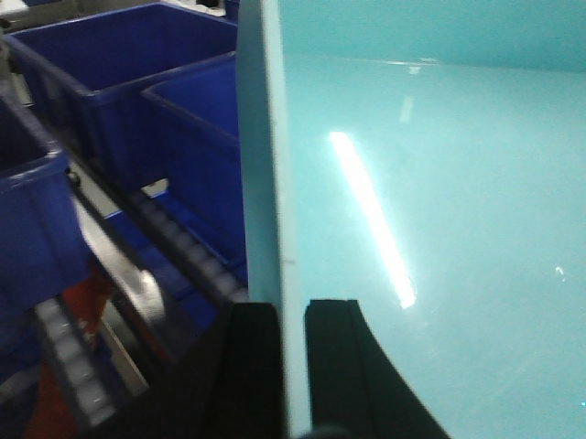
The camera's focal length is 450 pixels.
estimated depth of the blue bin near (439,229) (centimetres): 22.2
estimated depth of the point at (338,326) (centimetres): 9.8
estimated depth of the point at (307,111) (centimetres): 24.2
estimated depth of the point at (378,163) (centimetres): 23.6
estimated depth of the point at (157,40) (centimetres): 101.7
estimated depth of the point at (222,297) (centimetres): 55.8
